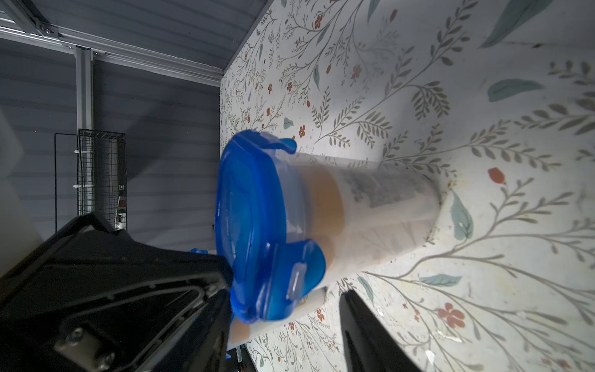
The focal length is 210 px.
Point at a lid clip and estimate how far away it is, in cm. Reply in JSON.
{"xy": [302, 267], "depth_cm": 8.5}
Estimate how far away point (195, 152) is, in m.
0.754
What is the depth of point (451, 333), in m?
0.154
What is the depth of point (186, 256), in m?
0.100
